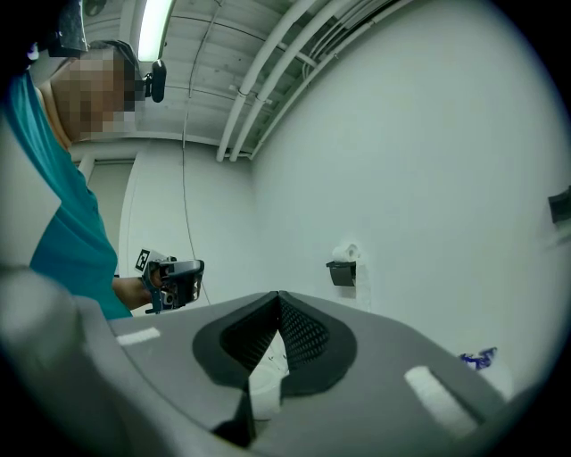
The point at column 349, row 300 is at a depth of 69.9 cm.
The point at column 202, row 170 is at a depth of 141.8 cm.
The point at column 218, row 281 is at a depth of 120.8 cm.
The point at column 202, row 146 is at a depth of 148.2 cm.
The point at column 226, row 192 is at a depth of 151.6 cm.
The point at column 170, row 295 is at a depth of 22.7 cm.
